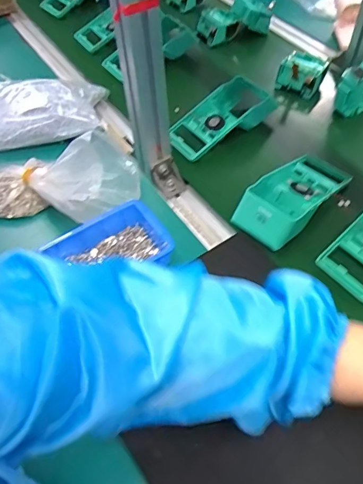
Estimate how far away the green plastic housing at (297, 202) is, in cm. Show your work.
Edges: (323, 161), (249, 235)
Real size ≈ 14.4 cm
Size in the image = √((323 − 249)² + (235 − 161)²) = 105 px
Focal length ≈ 420 px
Distance = focal length × real size ÷ size in the image = 420 × 14.4 ÷ 105 = 57.6 cm
